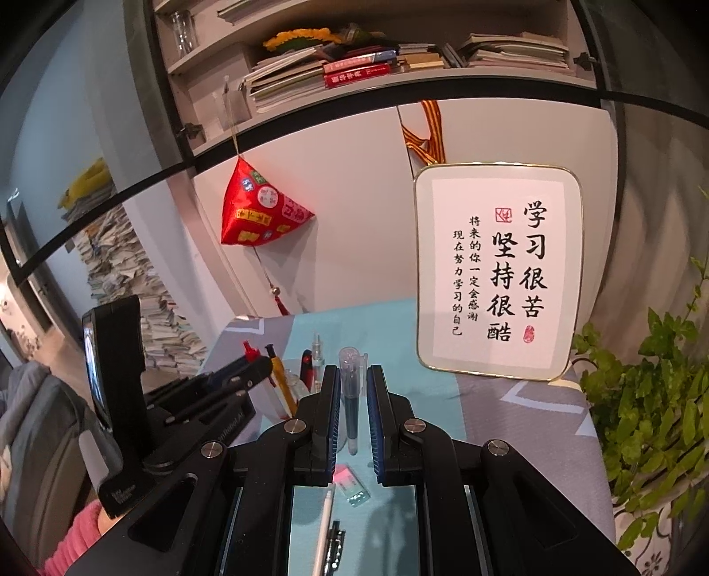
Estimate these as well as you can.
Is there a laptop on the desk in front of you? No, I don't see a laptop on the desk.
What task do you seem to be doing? I seem to be picking up or tidying pens on a desk.
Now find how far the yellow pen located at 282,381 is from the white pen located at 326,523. 15.2cm
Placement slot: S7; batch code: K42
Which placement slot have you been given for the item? Slot S7
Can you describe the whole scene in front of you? I see a desk with a blue and grey cloth, holding pens, a small pink and green item and a framed sign with Chinese writing. Behind it are white cabinet doors with a red hanging ornament, and shelves of books above. A leafy green plant is on the right, and tall stacks of paper or books are on the left.
